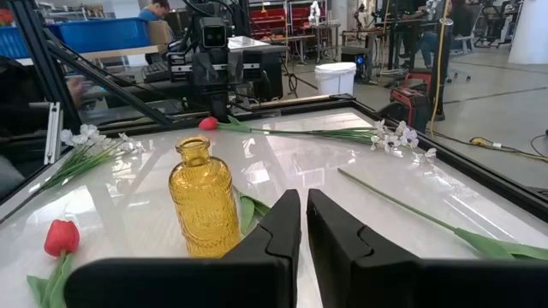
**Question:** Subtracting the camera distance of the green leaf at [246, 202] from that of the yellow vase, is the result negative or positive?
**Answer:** Negative

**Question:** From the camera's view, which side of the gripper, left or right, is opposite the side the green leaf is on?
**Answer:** Right

